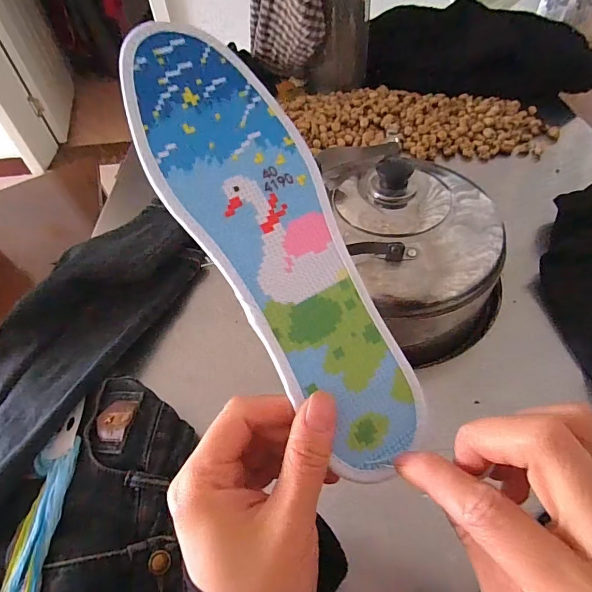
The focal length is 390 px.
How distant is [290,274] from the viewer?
18.9cm

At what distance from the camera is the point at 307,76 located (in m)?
0.807

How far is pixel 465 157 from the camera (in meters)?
0.662

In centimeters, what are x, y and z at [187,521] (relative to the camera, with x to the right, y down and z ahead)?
(-4.4, 9.2, 16.0)

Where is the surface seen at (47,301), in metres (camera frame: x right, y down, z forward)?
(-0.286, 0.006, 0.452)

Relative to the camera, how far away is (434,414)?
39.4cm

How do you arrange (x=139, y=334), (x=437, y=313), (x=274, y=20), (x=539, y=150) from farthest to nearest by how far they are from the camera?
(x=274, y=20) → (x=539, y=150) → (x=139, y=334) → (x=437, y=313)

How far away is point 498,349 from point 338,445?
328 mm

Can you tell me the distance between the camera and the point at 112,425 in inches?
14.38

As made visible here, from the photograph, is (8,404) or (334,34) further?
(334,34)

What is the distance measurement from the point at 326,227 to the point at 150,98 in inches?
4.10

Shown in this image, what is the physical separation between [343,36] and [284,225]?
0.743 m

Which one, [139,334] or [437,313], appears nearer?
[437,313]

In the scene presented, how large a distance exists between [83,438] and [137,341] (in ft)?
0.365

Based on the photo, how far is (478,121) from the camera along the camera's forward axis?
2.242 feet

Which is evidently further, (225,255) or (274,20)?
(274,20)

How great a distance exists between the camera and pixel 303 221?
19.7 cm

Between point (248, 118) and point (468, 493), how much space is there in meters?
0.192

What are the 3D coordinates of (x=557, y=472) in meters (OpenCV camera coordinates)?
(0.081, 0.055, 0.122)

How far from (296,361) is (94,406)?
0.308 meters

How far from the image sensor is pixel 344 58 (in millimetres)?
787

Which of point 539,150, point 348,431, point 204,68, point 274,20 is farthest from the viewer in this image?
point 274,20

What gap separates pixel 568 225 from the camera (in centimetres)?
49.7
